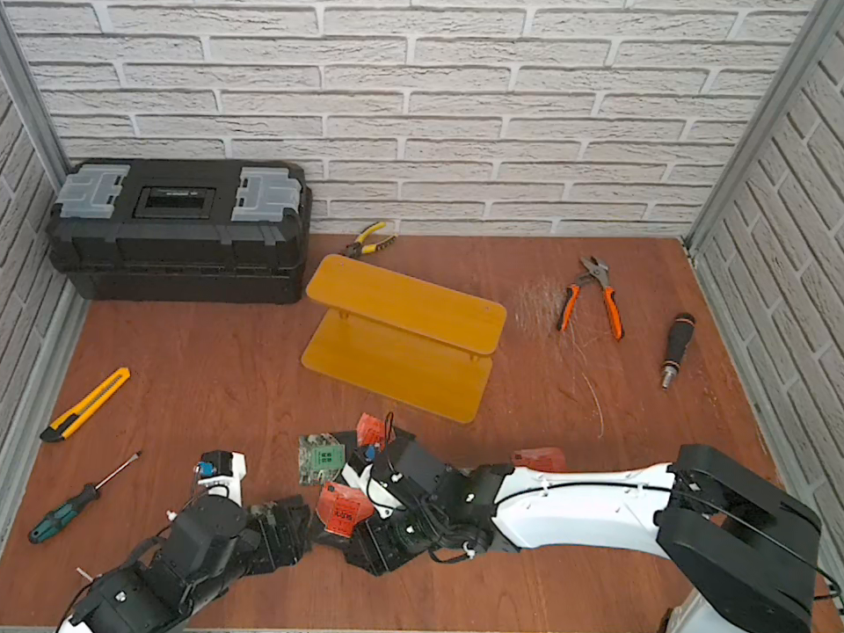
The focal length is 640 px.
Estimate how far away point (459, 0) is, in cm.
91.8
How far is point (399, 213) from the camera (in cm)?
123.0
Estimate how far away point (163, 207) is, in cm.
103.4
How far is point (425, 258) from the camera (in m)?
1.210
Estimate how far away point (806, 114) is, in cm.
96.9
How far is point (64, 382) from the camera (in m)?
1.028
